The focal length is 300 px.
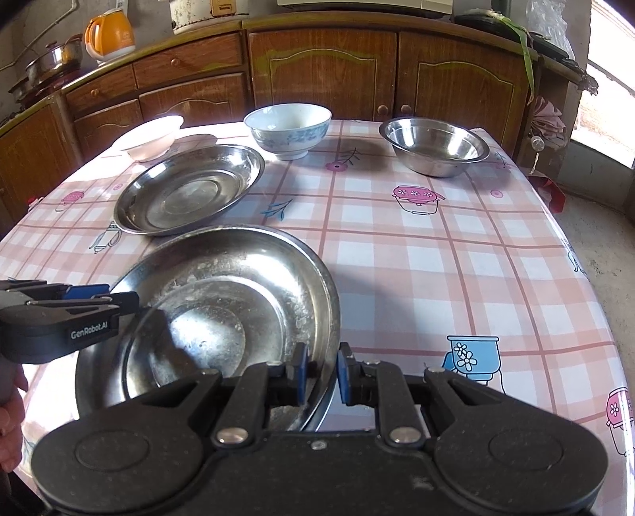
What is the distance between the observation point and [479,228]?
0.300 metres

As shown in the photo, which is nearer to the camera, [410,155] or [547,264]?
[547,264]

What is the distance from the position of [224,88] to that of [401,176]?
606mm

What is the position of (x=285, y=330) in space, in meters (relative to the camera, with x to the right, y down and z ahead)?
(-0.021, 0.032, 0.179)

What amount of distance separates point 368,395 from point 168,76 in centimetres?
93.9

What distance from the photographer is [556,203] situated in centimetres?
84.3

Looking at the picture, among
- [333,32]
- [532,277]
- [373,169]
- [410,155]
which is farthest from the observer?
[333,32]

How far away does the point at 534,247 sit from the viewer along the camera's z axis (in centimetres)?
27.3

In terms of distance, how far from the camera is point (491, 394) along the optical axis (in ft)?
0.220

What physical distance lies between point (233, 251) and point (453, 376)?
178 mm

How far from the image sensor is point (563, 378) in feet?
0.563

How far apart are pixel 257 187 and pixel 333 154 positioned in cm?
14.1

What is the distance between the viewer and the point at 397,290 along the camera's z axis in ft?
0.803

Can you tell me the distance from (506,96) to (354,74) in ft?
1.331

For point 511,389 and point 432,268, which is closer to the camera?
point 511,389

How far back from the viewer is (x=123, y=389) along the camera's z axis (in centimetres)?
15.7

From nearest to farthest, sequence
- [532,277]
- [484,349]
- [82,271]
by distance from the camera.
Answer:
[484,349]
[532,277]
[82,271]

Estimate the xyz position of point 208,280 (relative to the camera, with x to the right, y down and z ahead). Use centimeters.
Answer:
(-8.3, 0.1, 21.3)

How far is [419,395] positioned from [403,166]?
39.0cm

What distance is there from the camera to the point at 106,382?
153 mm

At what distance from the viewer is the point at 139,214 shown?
0.339 meters

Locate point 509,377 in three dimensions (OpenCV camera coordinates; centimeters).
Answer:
(14.6, 7.5, 18.3)
